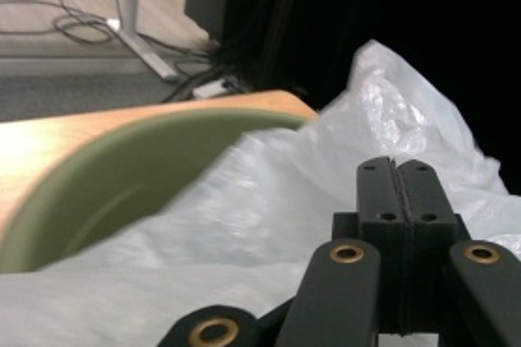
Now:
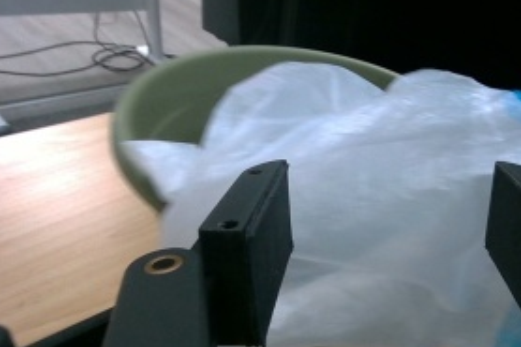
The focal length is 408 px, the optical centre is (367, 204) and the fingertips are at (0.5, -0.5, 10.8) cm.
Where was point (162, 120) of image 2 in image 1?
[105, 205]
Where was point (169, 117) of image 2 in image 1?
[119, 197]
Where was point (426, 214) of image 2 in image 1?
out of view
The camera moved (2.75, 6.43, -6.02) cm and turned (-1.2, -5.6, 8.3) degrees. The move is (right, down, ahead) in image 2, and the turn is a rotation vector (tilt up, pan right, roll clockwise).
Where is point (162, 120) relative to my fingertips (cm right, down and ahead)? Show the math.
In image 1: (105, 205)
Lens distortion: small
Without the rotation = (105, 205) rotated by (1.2, 5.6, -8.3) degrees = (160, 230)
Disparity in y = 230 − 120 = 110 px
Pixels from centre = 230 − 204 = 26 px
Depth = (focal length × move down − pixels from centre × move ahead) / disparity = (408 × 6.43 − 26 × (-6.02)) / 110 = (2623.44 − (-156.52)) / 110 = 2779.96 / 110 = 25.3 cm
Right of the camera = (x − centre x) × depth / focal length = (162 − 367) × 25.3 / 408 = -12.7 cm
Down from the camera = (y − centre y) × depth / focal length = (120 − 204) × 25.3 / 408 = -5.2 cm
Offset = (right, down, depth) − fingertips = (-12.7, -5.2, 25.3) − (0.5, -0.5, 10.8) = (-13.2, -4.7, 14.5) cm
Would the fingertips close on that exact spot? no
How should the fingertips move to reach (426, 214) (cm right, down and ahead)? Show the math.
In image 1: out of view, so can't triangulate
Estimated depth ≈ 14.5 cm
Right of the camera = (x − centre x) × depth / focal length = (426 − 367) × 14.5 / 408 = 2.1 cm
Down from the camera = (y − centre y) × depth / focal length = (214 − 204) × 14.5 / 408 = 0.4 cm
Offset = (right, down, depth) − fingertips = (2.1, 0.4, 14.5) − (0.5, -0.5, 10.8) = (1.6, 0.9, 3.7) cm
Would the fingertips close on that exact spot? no
